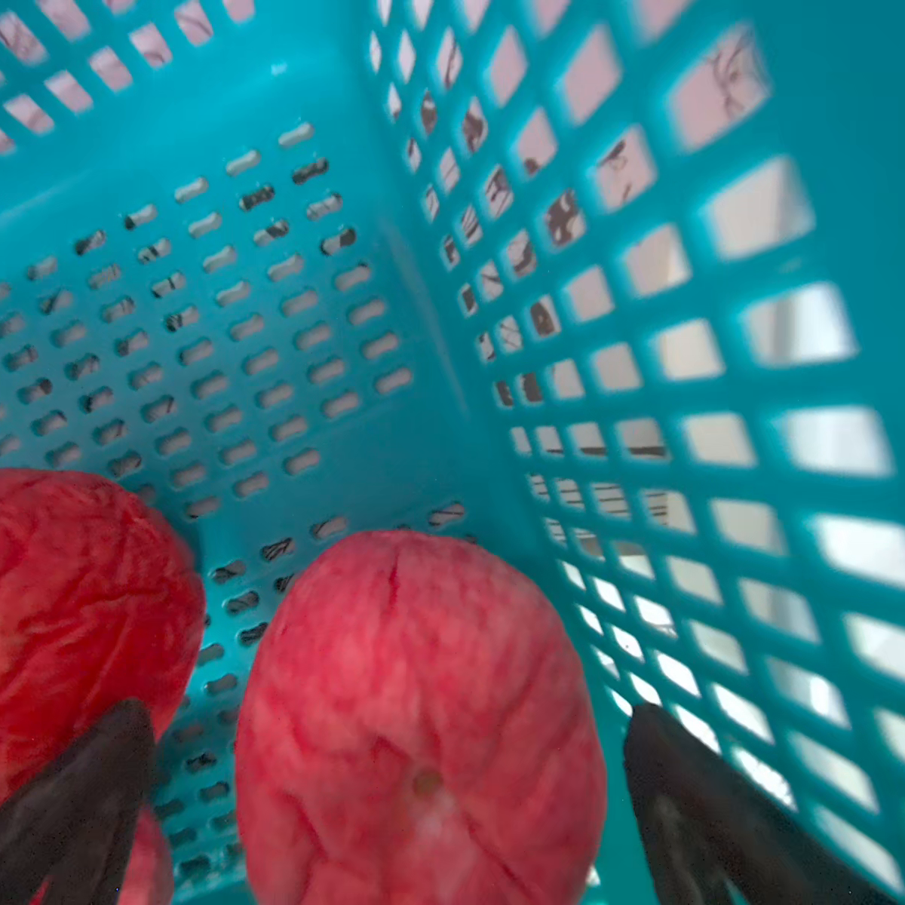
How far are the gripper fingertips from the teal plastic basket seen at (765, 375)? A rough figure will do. 8 centimeters
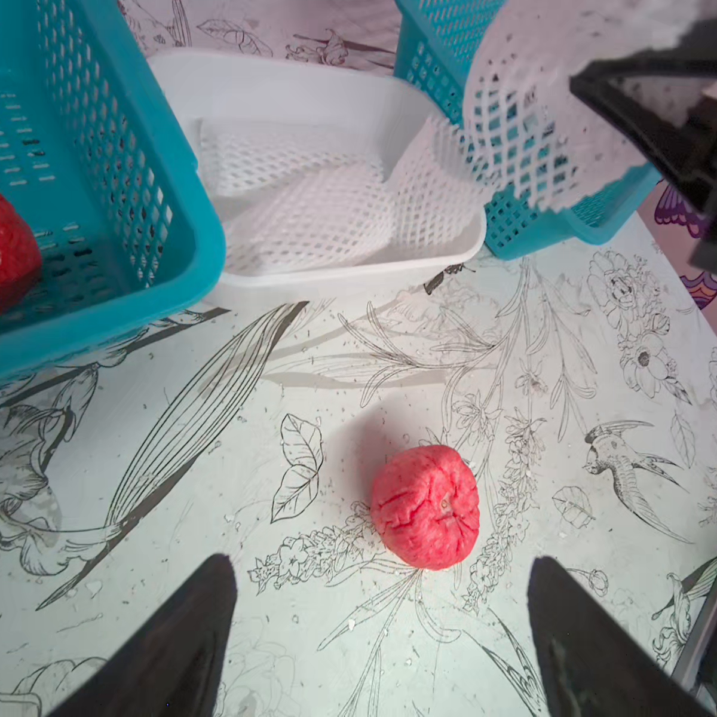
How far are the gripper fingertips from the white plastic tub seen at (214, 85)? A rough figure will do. 31 centimeters
